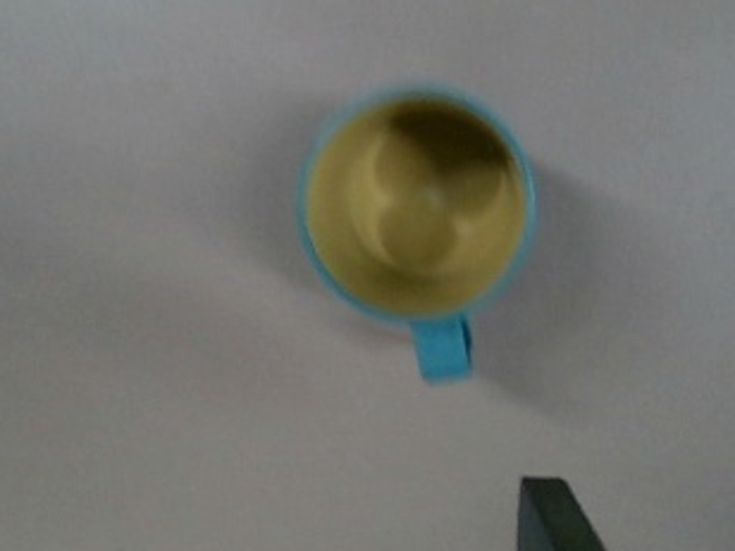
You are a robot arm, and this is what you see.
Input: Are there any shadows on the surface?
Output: Yes, there are soft shadows on the surface.
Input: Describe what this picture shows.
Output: A blue mug with a yellowish inside is seen from above on a plain greyish surface, with a dark gripper part at the bottom edge.
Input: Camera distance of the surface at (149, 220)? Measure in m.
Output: 0.434 metres
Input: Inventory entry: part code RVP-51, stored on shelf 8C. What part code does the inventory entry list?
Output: RVP-51
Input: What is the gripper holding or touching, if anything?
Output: The gripper does not appear to be holding or touching anything.
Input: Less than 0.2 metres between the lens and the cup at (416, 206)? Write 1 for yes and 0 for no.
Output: 0
